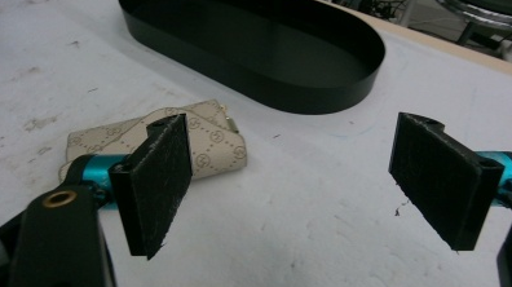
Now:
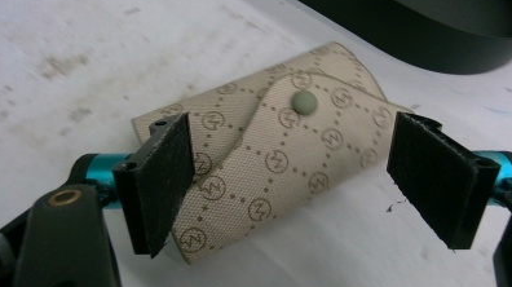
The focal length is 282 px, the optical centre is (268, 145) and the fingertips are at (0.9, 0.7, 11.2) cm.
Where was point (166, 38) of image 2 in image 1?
[111, 104]
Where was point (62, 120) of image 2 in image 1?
[32, 154]
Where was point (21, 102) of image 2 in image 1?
[8, 145]
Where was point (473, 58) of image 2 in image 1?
[322, 103]
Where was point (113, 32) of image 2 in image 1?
[77, 103]
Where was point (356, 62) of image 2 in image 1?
[217, 108]
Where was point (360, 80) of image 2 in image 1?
[214, 117]
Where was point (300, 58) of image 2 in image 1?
[186, 106]
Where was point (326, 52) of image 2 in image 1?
[203, 103]
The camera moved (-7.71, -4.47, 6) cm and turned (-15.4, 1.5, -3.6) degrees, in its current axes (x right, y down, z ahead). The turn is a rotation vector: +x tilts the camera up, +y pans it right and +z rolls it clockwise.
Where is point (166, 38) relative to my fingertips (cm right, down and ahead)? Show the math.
In image 1: (111, 104)
Lens distortion: small
Without the rotation = (111, 104) rotated by (15.4, -1.5, 3.6) degrees = (93, 9)
Disparity in x = 93 − 166 = -73 px
Pixels from centre = 93 − 268 = -175 px
Depth = (focal length × move right − pixels from centre × move ahead) ÷ disparity = (282 × (-7.71) − (-175) × 6) ÷ (-73) = (-2174.22 − (-1050)) ÷ (-73) = -1124.22 ÷ (-73) = 15.4 cm
Right of the camera = (x − centre x) × depth ÷ focal length = (166 − 268) × 15.4 ÷ 282 = -5.6 cm
Down from the camera = (y − centre y) × depth ÷ focal length = (38 − 145) × 15.4 ÷ 282 = -5.8 cm
Offset = (right, down, depth) − fingertips = (-5.6, -5.8, 15.4) − (0.9, 0.7, 11.2) = (-6.5, -6.5, 4.2) cm
Is that point where the fingertips would close? no
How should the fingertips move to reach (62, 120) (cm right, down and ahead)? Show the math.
In image 1: (32, 154)
Lens distortion: small
Without the rotation = (32, 154) rotated by (15.4, -1.5, 3.6) degrees = (13, 60)
Disparity in y = 60 − 120 = -60 px
Pixels from centre = 60 − 145 = -85 px
Depth = (focal length × move down − pixels from centre × move ahead) ÷ disparity = (282 × (-4.47) − (-85) × 6) ÷ (-60) = (-1260.54 − (-510)) ÷ (-60) = -750.54 ÷ (-60) = 12.5 cm
Right of the camera = (x − centre x) × depth ÷ focal length = (62 − 268) × 12.5 ÷ 282 = -9.1 cm
Down from the camera = (y − centre y) × depth ÷ focal length = (120 − 145) × 12.5 ÷ 282 = -1.1 cm
Offset = (right, down, depth) − fingertips = (-9.1, -1.1, 12.5) − (0.9, 0.7, 11.2) = (-10.0, -1.8, 1.3) cm
Is that point where the fingertips would close? no
